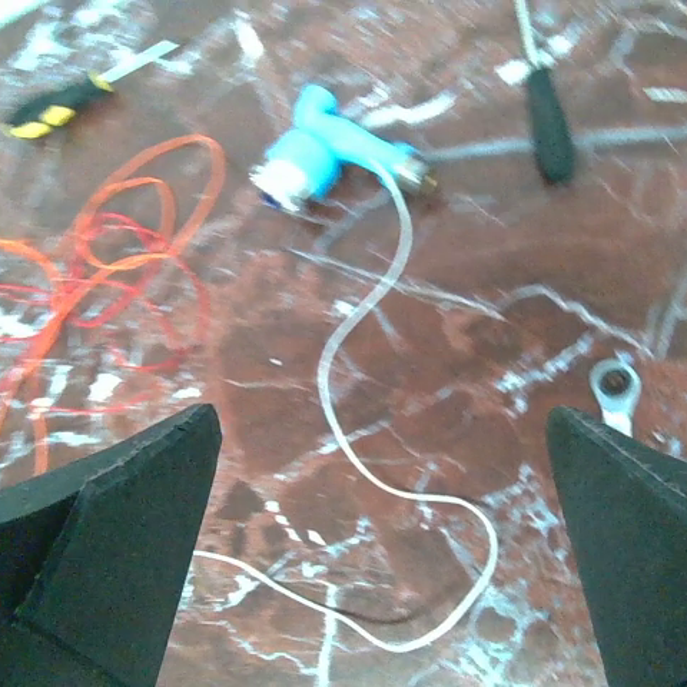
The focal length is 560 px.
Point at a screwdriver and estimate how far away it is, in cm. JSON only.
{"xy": [49, 110], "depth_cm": 42.1}
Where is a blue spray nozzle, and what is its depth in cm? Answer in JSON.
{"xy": [301, 168], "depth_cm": 32.2}
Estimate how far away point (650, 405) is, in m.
0.27
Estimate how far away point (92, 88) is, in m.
0.42
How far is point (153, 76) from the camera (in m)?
0.42
